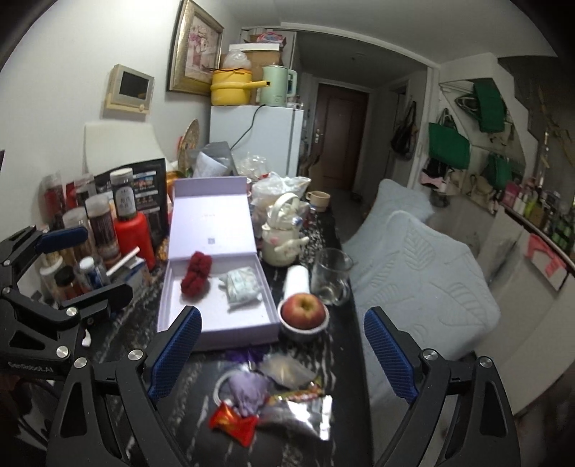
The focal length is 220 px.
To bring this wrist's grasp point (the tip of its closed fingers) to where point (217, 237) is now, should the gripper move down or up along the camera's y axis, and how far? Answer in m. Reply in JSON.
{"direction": "up", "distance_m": 0.055}

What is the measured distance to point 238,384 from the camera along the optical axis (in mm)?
277

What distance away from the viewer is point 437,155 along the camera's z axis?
137.7 centimetres

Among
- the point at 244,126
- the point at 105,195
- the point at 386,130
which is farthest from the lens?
the point at 386,130

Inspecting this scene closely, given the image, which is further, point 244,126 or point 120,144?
point 244,126

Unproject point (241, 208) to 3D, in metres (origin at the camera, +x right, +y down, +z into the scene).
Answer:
(-0.120, -0.106, 0.625)

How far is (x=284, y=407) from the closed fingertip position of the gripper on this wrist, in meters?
0.21

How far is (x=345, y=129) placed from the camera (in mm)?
3442

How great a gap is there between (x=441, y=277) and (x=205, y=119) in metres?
1.38

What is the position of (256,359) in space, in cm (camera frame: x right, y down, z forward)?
(-4.9, 20.7, 36.3)

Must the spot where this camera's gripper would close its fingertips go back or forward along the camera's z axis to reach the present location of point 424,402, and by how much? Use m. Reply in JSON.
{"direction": "back", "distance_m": 0.083}

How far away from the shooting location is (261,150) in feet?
3.65

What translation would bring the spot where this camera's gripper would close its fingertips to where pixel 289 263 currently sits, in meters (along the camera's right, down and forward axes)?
(0.016, 0.014, 0.471)

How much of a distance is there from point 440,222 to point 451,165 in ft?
2.14

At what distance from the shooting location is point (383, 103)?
2694 millimetres

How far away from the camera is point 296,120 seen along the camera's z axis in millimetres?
1021

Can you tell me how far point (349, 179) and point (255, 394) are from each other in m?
4.11

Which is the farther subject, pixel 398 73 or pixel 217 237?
pixel 398 73

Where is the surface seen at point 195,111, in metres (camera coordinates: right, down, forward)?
(-0.479, -0.731, 0.980)

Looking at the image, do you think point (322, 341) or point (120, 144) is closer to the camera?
point (322, 341)

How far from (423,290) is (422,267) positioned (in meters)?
0.06

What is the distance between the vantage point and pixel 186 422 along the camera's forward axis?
9.26 inches

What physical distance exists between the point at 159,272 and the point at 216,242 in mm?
182

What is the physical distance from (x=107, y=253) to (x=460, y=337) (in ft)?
2.43

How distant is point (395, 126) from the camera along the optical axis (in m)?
2.48

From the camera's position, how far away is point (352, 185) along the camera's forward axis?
3.94 m

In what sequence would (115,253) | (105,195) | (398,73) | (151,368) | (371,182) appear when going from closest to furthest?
1. (151,368)
2. (105,195)
3. (115,253)
4. (398,73)
5. (371,182)
